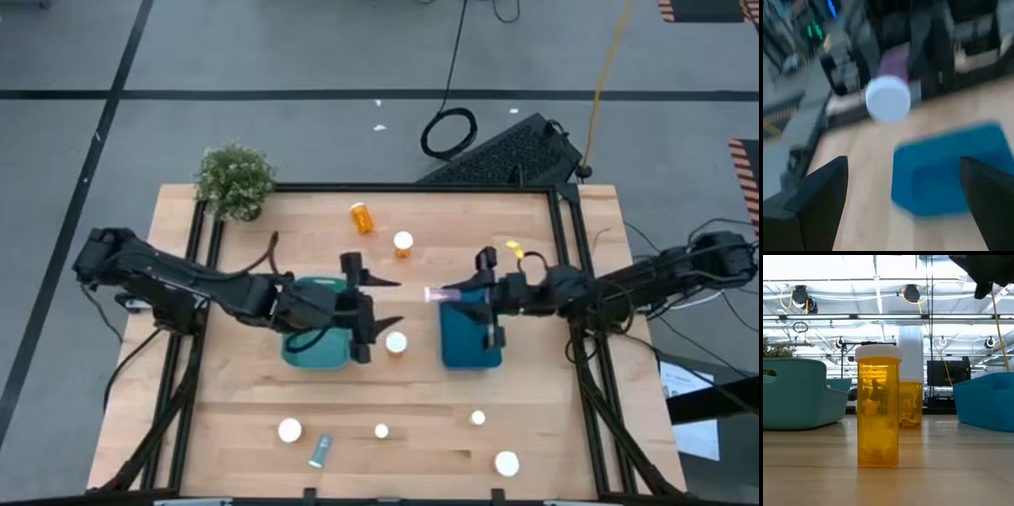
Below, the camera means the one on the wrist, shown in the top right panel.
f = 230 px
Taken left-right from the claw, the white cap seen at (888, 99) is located 0.8 centimeters to the left.
